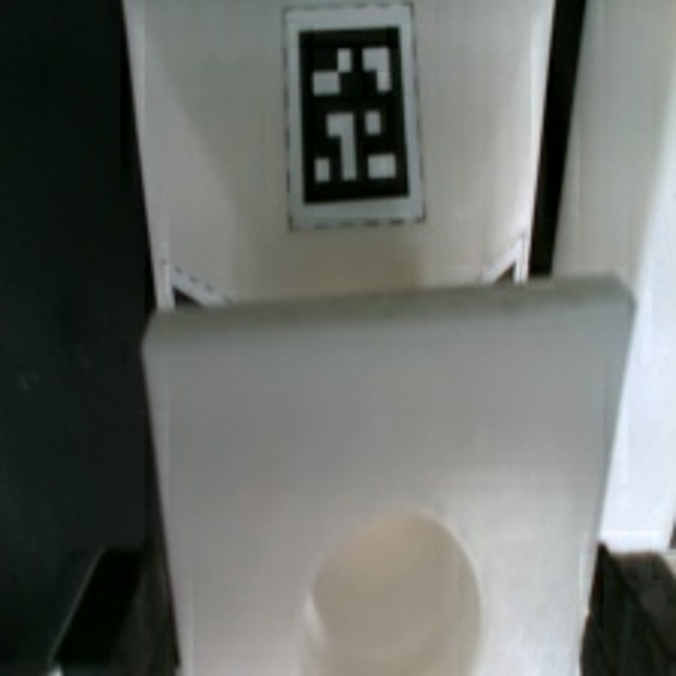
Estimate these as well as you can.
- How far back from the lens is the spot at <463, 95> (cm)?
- 9 cm
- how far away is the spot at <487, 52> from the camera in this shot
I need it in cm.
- 10 cm
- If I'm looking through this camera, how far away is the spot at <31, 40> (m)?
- 0.10 m
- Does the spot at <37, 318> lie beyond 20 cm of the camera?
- No
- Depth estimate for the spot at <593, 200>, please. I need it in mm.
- 104 mm
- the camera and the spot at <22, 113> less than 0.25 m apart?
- Yes
